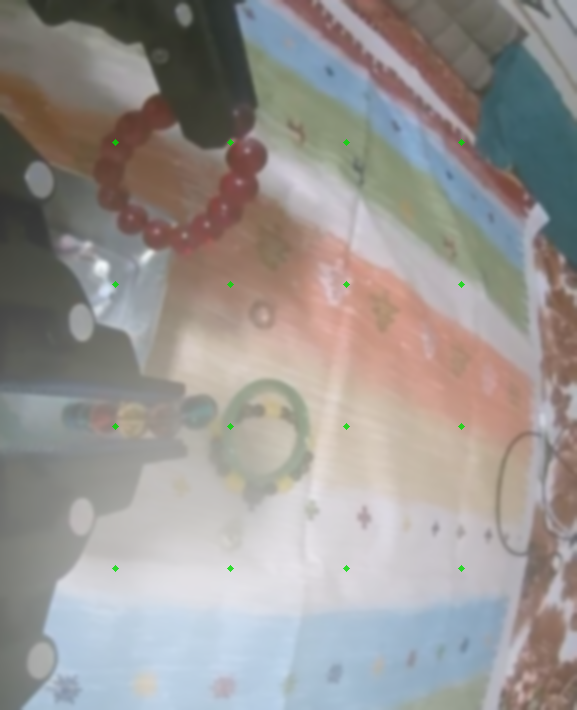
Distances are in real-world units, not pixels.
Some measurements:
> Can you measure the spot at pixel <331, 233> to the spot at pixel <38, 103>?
Roughly 264 mm.
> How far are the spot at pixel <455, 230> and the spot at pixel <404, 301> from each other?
Roughly 178 mm.
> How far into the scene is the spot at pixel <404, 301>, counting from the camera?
Roughly 454 mm.
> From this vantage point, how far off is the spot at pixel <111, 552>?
Roughly 240 mm.
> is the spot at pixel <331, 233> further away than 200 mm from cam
Yep.
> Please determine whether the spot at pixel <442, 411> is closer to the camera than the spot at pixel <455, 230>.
Yep.
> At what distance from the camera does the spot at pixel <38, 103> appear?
Roughly 246 mm.
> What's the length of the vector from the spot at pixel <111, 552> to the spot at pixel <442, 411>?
Roughly 358 mm.
